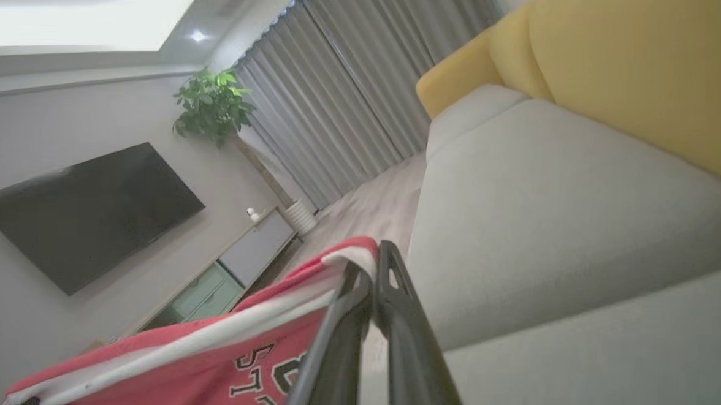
Query: At which pixel can you see a black flat screen, and how far away, in m?
Result: 89,215, 1.97 m
Query: Give a pixel on the green leafy plant, and its distance along the optical axis in m.
Result: 213,107, 3.03 m
Query: Point to a white ribbed pot, then give the depth in m.
Result: 301,217, 3.43 m
